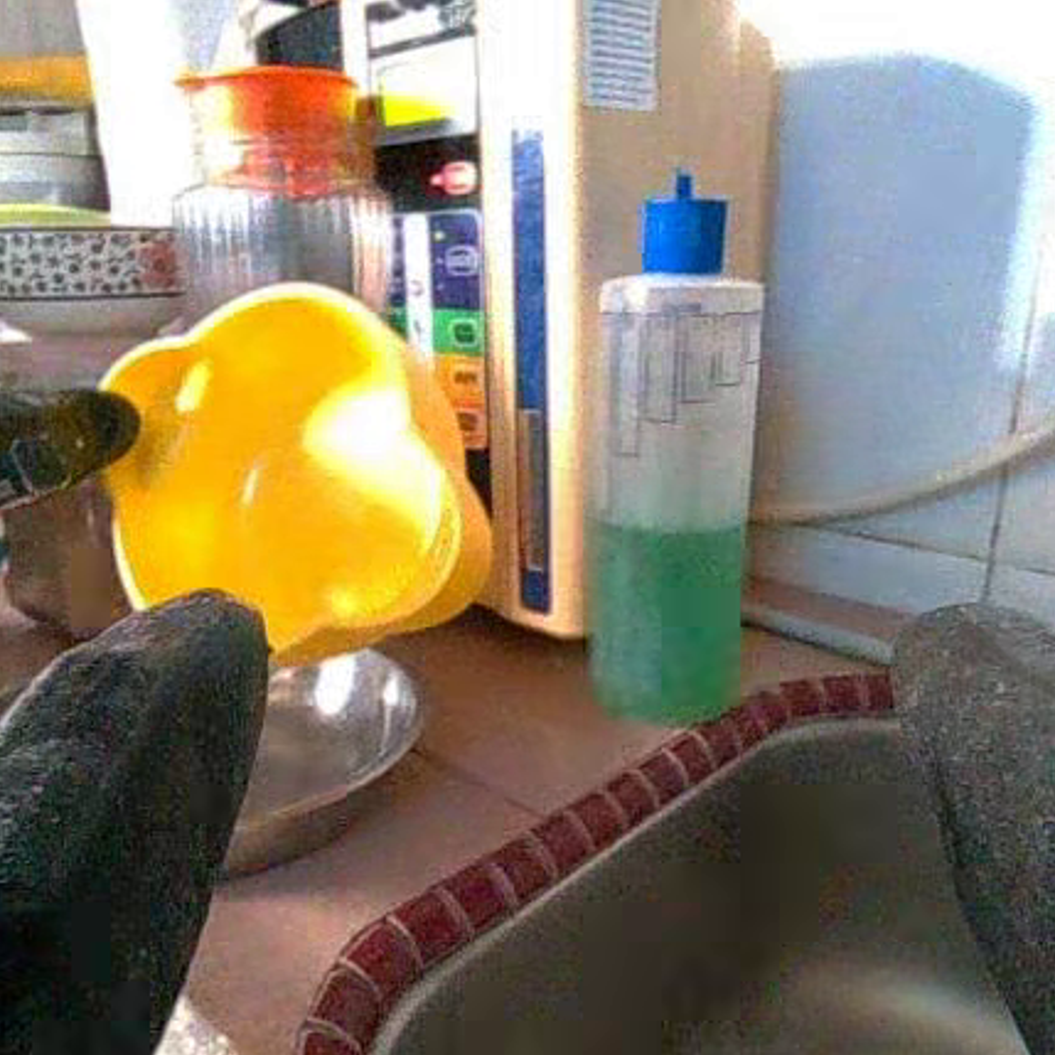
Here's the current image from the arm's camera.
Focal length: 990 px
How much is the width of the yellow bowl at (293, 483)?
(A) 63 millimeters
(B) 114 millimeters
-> (B) 114 millimeters
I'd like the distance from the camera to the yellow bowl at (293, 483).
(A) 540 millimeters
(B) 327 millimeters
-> (B) 327 millimeters
